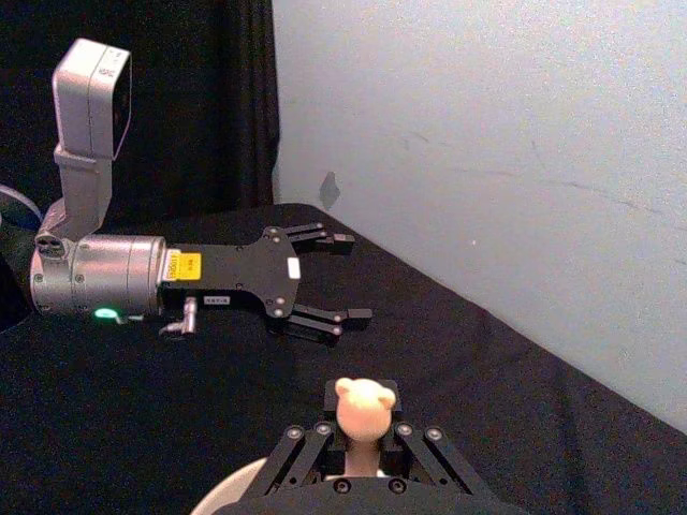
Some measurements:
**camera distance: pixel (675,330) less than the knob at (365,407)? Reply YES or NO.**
NO

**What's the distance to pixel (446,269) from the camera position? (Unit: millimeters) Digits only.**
580

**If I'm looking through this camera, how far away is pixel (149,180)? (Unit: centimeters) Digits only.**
84.6

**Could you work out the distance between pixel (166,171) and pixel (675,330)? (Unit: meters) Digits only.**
0.847

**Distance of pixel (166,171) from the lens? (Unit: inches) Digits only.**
33.8

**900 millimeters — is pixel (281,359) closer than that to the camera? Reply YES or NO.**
YES

